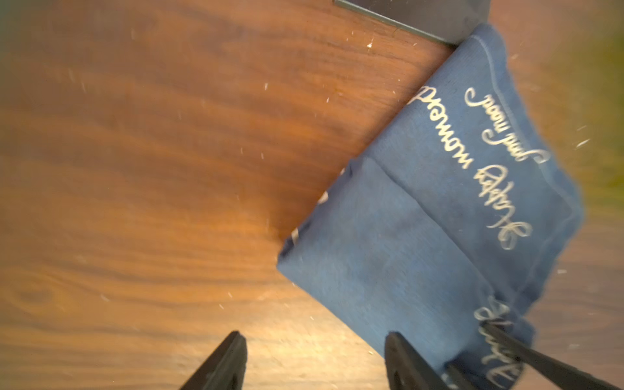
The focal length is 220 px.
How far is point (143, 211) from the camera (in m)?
0.149
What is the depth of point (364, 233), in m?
0.163
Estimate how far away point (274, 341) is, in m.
0.177
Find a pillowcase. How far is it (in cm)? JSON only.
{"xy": [421, 219], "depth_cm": 17.5}
